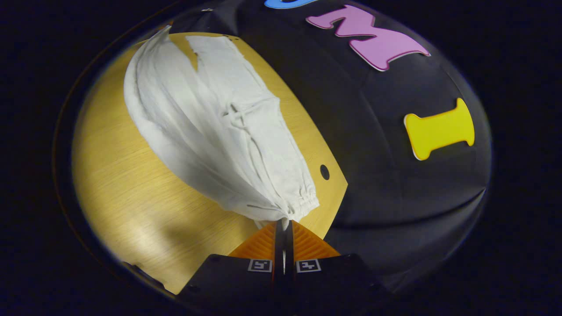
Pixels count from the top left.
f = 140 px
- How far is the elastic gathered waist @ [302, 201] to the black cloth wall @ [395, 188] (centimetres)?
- About 33.8cm apart.
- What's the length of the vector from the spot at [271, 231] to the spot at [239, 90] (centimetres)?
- Best guess: 31.6cm.
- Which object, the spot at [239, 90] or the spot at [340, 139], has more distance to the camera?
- The spot at [340, 139] is the farther one.
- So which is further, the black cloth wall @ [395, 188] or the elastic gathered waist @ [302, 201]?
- I think the black cloth wall.
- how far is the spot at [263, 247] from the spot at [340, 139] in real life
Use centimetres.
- Best guess: 44.2cm.
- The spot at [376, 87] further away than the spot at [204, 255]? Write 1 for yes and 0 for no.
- 1
